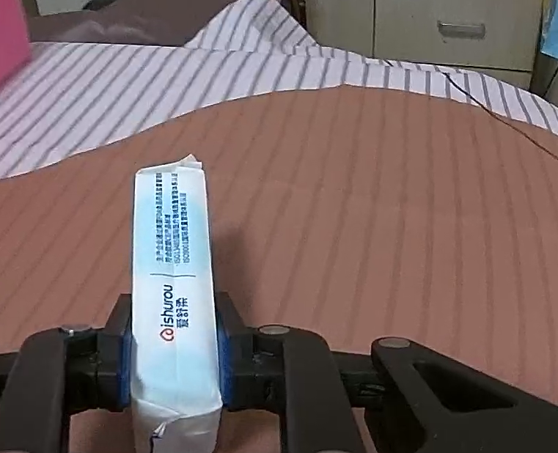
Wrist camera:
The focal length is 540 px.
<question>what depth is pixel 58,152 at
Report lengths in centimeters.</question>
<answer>Maybe 26.4 cm.</answer>
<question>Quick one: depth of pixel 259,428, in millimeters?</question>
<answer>I'd say 156 mm.</answer>
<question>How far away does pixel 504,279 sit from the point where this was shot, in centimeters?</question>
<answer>20.5 cm from the camera.</answer>
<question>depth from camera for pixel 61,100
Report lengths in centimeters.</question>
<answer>Approximately 30.3 cm.</answer>
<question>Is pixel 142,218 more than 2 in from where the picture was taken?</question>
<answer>yes</answer>
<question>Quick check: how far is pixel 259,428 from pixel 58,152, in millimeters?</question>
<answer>My estimate is 182 mm.</answer>
